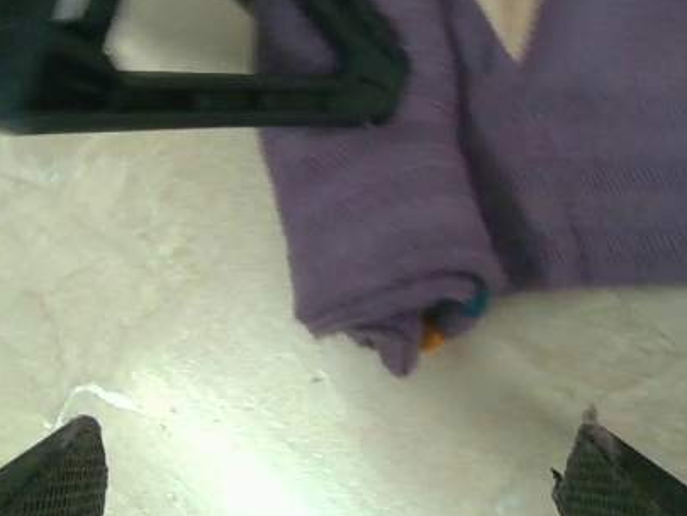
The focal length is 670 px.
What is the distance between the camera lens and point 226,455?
169 mm

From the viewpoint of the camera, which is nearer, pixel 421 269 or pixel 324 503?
pixel 421 269

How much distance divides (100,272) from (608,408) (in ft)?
0.439

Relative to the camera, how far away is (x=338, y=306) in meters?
0.138

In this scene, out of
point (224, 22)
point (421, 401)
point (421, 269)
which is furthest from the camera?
point (224, 22)

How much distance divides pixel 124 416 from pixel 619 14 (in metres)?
0.157

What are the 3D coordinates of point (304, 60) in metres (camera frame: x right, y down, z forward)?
(-0.008, -0.040, 0.133)

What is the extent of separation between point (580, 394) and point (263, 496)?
7.9 cm

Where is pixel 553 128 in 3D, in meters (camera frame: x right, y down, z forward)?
(0.048, -0.030, 0.151)

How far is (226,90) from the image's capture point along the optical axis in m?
0.118

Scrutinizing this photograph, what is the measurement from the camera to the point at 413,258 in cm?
13.2

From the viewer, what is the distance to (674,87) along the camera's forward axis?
145mm

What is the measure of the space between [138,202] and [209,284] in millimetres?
33

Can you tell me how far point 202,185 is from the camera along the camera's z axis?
0.179 m

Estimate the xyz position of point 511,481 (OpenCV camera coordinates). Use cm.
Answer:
(3.7, 4.9, 14.8)

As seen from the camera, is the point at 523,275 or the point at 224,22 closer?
the point at 523,275

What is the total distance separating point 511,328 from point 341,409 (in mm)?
44

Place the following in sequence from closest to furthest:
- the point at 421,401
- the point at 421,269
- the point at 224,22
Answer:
the point at 421,269 → the point at 421,401 → the point at 224,22

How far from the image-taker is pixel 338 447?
16.0 centimetres

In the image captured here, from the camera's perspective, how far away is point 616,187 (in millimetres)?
147

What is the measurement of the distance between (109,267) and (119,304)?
0.036 feet

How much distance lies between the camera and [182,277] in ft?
0.583

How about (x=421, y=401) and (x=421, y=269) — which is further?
(x=421, y=401)
